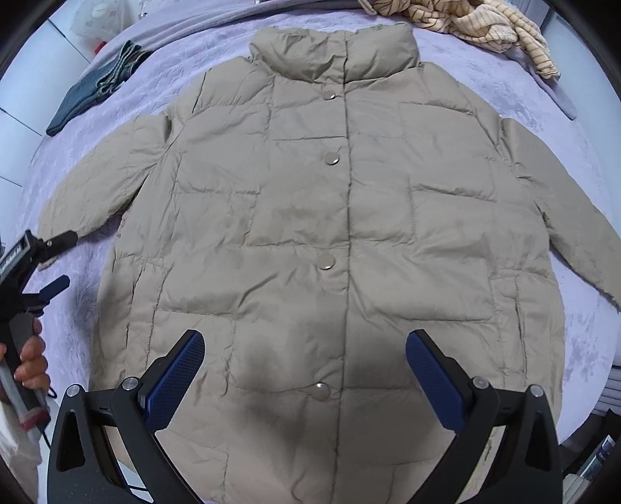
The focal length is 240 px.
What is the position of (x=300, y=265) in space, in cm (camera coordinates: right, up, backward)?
(-0.4, 0.0, -19.0)

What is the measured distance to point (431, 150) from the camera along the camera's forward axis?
200mm

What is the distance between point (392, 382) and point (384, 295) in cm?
6.8

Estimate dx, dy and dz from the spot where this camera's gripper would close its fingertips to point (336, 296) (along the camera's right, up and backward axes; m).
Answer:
(0.023, 0.013, -0.052)

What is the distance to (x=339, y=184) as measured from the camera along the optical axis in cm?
20.2

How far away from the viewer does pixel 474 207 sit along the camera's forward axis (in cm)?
17.8

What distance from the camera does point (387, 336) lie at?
16.8 cm

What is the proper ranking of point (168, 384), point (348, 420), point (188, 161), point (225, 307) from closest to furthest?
point (168, 384), point (348, 420), point (225, 307), point (188, 161)

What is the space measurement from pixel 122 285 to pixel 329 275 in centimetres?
22.4

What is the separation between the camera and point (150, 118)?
9.45 inches

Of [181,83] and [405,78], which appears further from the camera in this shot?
[181,83]

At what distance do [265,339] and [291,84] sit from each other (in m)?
0.287

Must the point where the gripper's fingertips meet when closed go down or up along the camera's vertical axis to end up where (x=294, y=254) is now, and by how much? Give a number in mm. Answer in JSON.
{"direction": "up", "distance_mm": 45}

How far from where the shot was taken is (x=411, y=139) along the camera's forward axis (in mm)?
207

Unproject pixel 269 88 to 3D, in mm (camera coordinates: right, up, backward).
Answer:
(-44, 220, -237)

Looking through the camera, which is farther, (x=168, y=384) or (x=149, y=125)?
(x=149, y=125)

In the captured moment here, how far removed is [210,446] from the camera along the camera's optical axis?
15.8 centimetres

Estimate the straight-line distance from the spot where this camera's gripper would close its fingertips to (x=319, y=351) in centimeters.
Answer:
4.7

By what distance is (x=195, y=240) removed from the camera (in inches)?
8.25

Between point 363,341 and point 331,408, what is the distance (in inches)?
2.26

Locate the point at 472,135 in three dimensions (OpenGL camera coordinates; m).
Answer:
(0.189, 0.147, -0.192)

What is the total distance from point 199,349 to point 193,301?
9.9 centimetres

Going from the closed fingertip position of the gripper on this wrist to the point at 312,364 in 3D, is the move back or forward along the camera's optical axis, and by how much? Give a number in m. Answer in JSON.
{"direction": "forward", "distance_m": 0.036}

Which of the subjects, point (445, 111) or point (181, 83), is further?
point (181, 83)

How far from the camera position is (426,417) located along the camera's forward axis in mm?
144

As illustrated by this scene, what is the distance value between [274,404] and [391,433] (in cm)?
9.5

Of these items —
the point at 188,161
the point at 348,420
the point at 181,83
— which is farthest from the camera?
the point at 181,83
